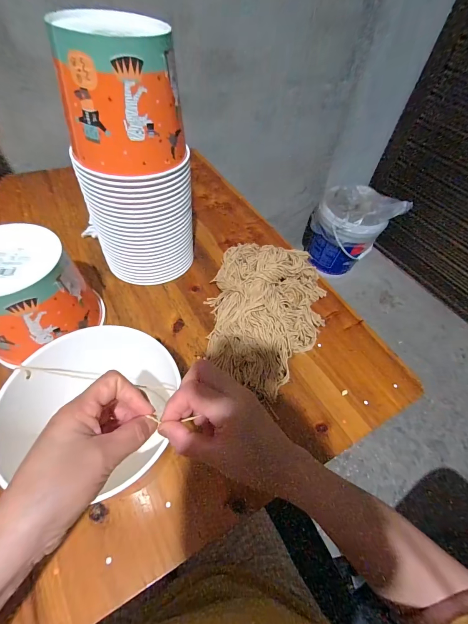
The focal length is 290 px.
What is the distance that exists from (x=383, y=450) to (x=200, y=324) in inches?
36.46

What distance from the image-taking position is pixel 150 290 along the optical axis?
0.530 m

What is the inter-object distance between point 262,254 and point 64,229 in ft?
1.384

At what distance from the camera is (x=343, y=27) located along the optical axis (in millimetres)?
950

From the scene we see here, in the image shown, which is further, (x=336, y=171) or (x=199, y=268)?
(x=336, y=171)

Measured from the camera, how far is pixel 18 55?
616mm

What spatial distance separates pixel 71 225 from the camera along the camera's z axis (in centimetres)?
61.9

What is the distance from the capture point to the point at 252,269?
1.638 feet

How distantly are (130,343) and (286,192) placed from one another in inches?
47.81

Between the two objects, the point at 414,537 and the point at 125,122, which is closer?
the point at 414,537

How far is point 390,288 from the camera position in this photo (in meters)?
1.548

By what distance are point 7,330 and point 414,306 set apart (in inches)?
63.32

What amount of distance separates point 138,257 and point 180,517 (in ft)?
1.264

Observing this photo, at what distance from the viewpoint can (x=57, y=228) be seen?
61.1cm

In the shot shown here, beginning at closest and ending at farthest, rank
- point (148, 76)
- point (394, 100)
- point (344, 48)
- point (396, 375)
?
point (148, 76) < point (396, 375) < point (344, 48) < point (394, 100)

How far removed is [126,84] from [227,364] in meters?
0.353

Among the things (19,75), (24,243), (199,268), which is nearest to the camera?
(24,243)

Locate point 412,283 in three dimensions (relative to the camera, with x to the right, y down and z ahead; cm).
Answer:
(90.8, -14.5, 148.1)

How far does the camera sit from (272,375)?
42.3 centimetres

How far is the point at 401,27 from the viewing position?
0.958 m

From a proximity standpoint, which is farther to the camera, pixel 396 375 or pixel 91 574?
pixel 396 375

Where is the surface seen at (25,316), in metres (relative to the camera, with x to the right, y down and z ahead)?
(-0.251, 0.006, 0.351)

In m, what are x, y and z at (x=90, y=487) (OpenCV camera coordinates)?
(-0.094, 0.115, 0.192)
